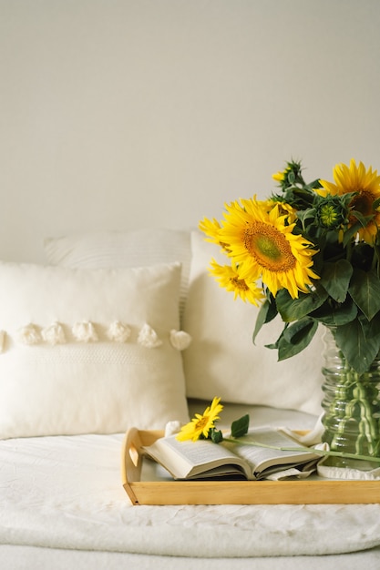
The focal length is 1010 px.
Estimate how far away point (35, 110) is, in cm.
246.4
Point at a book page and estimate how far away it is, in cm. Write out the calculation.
Position in the image: (194, 457)
Endpoints: (144, 450), (246, 463)
Apparent span = √((246 − 144)² + (463 − 450)²) = 103 px
Real span ≈ 15.0 cm
Depth = focal length × real span ÷ apparent span = 1010 × 15.0 ÷ 103 = 147.1 cm
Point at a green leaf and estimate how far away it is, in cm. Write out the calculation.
Position in the image: (299, 303)
Endpoints: (278, 310), (327, 295)
Apparent span = √((327 − 278)² + (310 − 295)²) = 51 px
Real span ≈ 7.4 cm
Depth = focal length × real span ÷ apparent span = 1010 × 7.4 ÷ 51 = 146.5 cm
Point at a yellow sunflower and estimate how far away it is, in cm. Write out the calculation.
Position in the image: (268, 247)
Endpoints: (227, 206), (308, 290)
Apparent span = √((308 − 227)² + (290 − 206)²) = 117 px
Real span ≈ 16.3 cm
Depth = focal length × real span ÷ apparent span = 1010 × 16.3 ÷ 117 = 140.7 cm
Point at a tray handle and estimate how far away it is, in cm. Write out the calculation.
Position in the image: (131, 462)
Endpoints: (132, 428), (132, 503)
Apparent span = 503 − 428 = 75 px
Real span ≈ 11.4 cm
Depth = focal length × real span ÷ apparent span = 1010 × 11.4 ÷ 75 = 153.5 cm
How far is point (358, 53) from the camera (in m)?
2.40
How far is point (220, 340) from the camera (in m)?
2.01
